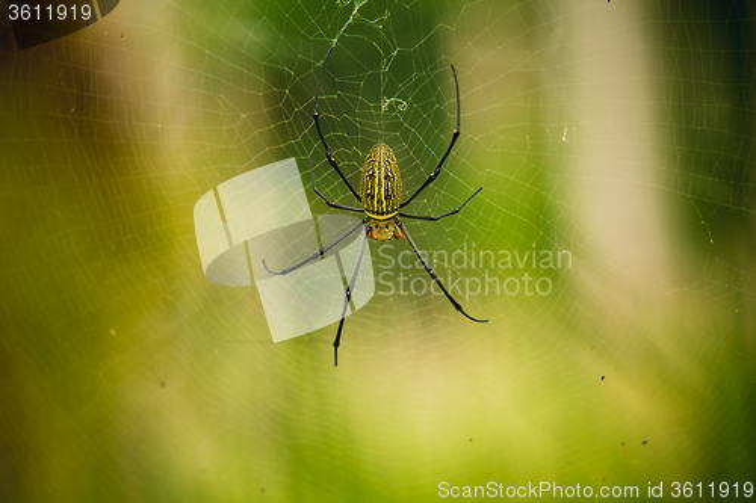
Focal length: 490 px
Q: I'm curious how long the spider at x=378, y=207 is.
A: 0.145 m.
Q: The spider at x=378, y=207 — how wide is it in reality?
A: 0.095 m.
